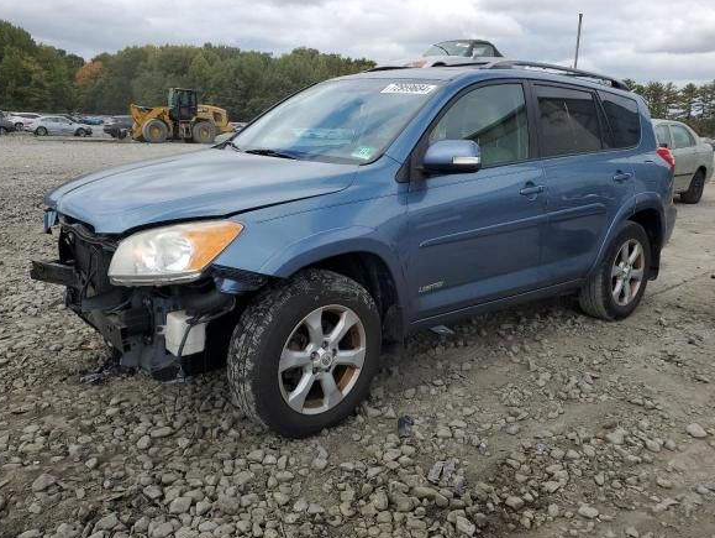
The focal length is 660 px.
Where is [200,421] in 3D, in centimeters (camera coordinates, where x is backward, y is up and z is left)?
(-332, -76, 79)

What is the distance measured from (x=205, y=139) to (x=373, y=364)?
31.3 m

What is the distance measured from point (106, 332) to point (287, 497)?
110 cm

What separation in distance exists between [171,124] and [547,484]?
31.9 meters

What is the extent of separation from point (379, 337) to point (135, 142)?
102 ft

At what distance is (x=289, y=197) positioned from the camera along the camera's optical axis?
3.04 m

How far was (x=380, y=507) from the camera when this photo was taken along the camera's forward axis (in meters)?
2.71

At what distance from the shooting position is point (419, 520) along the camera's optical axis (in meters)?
2.64

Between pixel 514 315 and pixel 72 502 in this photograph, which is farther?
pixel 514 315

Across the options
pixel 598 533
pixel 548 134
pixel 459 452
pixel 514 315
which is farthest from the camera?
pixel 514 315

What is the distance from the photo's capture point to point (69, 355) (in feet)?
13.3

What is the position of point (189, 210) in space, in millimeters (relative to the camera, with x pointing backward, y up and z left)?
(-2862, 252, 728)

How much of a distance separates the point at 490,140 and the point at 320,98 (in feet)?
3.77

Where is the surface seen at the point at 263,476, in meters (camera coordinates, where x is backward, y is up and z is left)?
(-2.89, -0.91, 0.41)

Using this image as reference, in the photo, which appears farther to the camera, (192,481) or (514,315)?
(514,315)

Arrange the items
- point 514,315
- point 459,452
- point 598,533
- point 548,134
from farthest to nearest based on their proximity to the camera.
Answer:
point 514,315 → point 548,134 → point 459,452 → point 598,533

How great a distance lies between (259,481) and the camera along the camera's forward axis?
112 inches

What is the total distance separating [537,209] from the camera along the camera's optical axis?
13.4 ft

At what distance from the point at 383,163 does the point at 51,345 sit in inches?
96.2

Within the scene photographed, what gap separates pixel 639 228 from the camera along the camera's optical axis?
5012 mm

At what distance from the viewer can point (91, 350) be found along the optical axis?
4.12 metres

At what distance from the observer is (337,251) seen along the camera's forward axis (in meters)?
3.09
